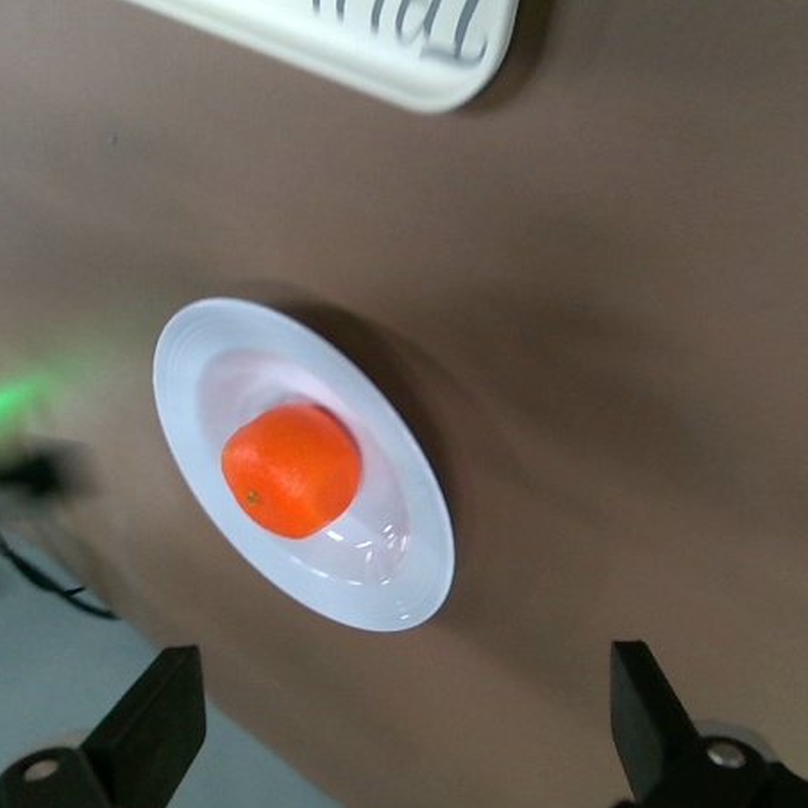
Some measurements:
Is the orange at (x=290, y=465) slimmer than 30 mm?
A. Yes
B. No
B
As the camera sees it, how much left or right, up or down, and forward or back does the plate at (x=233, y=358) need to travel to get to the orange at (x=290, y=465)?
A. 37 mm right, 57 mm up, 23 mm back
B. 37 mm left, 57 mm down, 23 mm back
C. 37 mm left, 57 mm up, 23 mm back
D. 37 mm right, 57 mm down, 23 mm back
D
